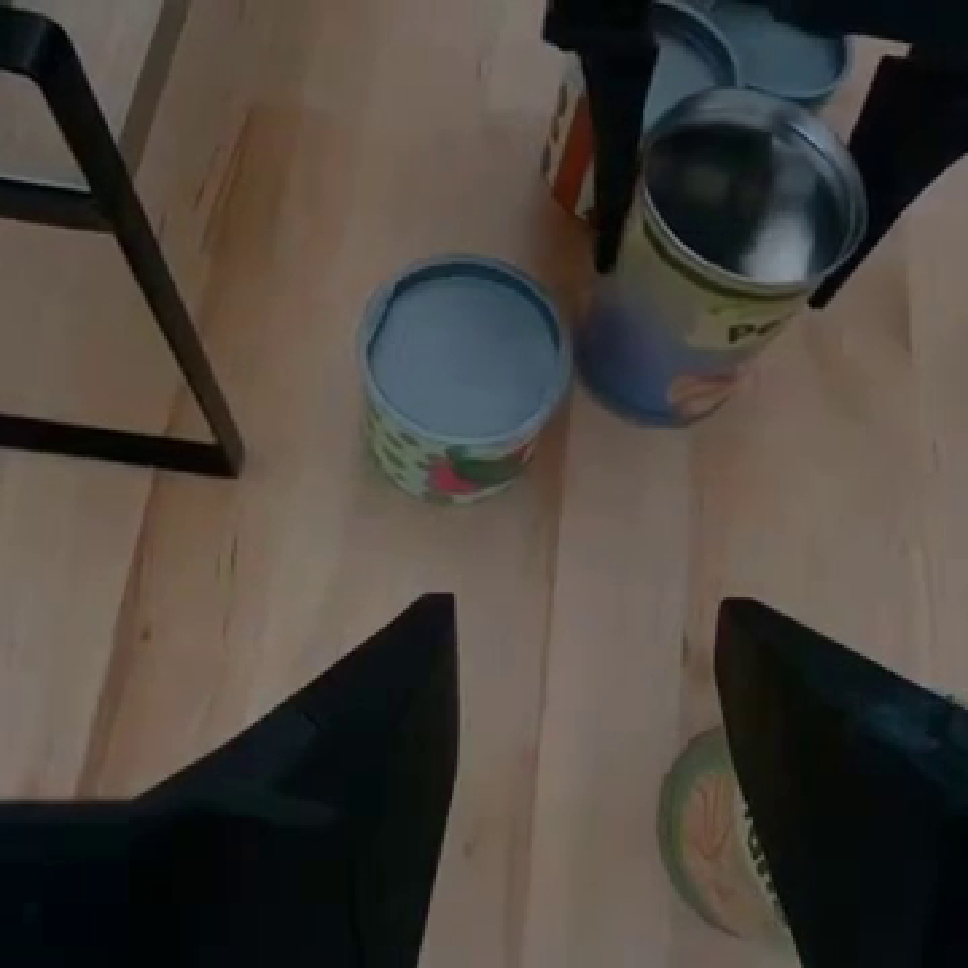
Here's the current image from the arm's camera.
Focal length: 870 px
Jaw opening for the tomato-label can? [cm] about 6.2cm
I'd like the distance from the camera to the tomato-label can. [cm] about 26.5cm
